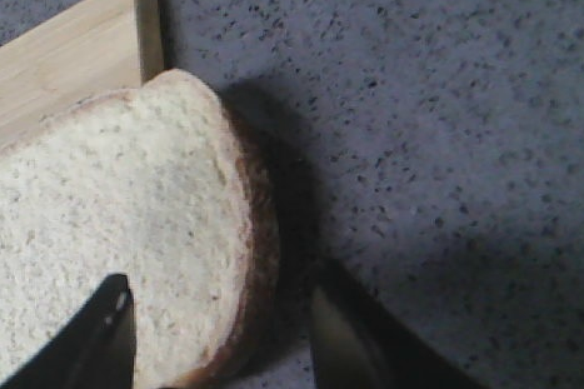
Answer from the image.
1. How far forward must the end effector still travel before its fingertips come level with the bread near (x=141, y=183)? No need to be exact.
Approximately 8 cm
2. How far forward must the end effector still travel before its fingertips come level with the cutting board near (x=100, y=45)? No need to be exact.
Approximately 15 cm
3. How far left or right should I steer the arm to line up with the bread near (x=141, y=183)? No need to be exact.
3 cm left
